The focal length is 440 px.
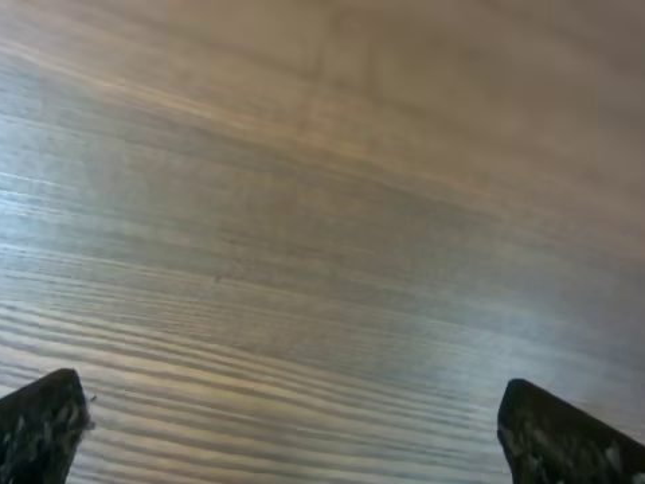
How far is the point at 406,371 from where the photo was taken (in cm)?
27.3

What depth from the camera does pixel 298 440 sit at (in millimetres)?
247

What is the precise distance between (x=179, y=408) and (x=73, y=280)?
8.8 centimetres

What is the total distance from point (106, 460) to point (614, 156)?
0.404 metres

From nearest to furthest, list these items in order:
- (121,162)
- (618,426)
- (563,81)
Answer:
(121,162) < (618,426) < (563,81)

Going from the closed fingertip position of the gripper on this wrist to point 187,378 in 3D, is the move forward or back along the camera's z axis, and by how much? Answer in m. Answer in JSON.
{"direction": "forward", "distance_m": 0.138}

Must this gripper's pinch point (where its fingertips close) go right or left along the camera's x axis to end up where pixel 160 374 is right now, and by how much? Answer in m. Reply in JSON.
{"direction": "left", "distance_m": 0.080}

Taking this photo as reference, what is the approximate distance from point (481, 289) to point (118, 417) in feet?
0.764

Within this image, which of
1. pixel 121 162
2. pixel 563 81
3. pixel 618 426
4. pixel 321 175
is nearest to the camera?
pixel 121 162

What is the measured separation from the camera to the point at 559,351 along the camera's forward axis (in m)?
0.310

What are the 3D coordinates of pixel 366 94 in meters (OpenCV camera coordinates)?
(0.028, -0.096, 0.288)

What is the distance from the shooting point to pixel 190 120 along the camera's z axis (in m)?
0.249

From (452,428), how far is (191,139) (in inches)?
9.37

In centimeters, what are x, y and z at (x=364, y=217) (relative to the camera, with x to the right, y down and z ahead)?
(2.6, -1.6, 27.6)

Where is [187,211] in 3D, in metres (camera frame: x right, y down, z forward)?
(-0.077, -0.017, 0.243)

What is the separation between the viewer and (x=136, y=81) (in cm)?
24.2

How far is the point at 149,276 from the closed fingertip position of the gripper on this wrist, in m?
0.164

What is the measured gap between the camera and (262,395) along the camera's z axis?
0.244 m

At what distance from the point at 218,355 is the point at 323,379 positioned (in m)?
0.063

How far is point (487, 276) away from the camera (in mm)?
299

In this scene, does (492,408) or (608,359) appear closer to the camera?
(492,408)

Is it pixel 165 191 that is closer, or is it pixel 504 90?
pixel 165 191

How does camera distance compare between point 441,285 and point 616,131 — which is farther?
point 616,131

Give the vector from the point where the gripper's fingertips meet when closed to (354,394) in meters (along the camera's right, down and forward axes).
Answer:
(0.025, 0.057, 0.166)

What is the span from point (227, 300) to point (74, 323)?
0.262 feet

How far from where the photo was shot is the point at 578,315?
0.319 meters

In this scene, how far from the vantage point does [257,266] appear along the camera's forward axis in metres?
0.251
